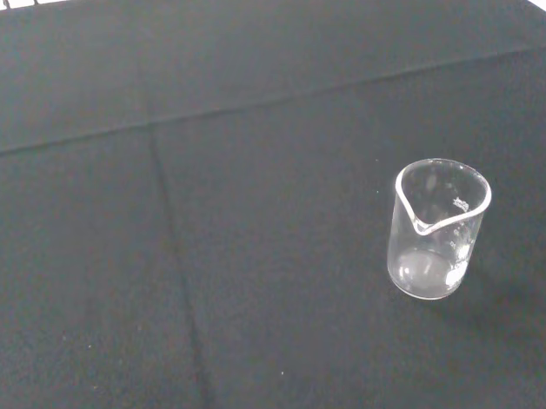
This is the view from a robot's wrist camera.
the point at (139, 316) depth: 352 mm
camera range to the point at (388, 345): 330 mm
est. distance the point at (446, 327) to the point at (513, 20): 467 mm
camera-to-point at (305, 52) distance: 606 mm
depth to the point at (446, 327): 338 mm
